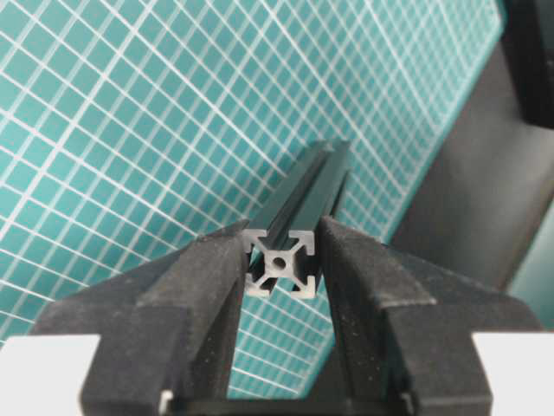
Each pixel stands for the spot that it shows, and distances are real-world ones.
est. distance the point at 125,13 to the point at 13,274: 0.09 m.
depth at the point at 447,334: 0.08 m.
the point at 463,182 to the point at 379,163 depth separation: 0.08 m.
